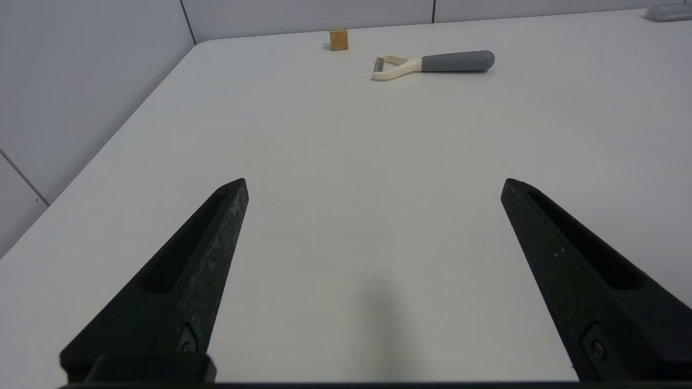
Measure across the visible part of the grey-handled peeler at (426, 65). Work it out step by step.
Physical span ~ 13.9 cm
Edges: (375, 68), (493, 62)
Span in the image = sqrt((493 - 375)**2 + (68 - 62)**2) = 118 px
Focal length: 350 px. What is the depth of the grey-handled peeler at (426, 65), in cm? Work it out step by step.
Depth = focal length * physical span / span in the image = 350 * 13.9 / 118 = 41.2 cm
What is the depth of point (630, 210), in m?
0.23
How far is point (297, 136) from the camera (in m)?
0.33
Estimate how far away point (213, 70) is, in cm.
47.9
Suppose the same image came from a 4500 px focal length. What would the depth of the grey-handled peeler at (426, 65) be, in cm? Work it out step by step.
Depth = focal length * physical span / span in the image = 4500 * 13.9 / 118 = 530.1 cm
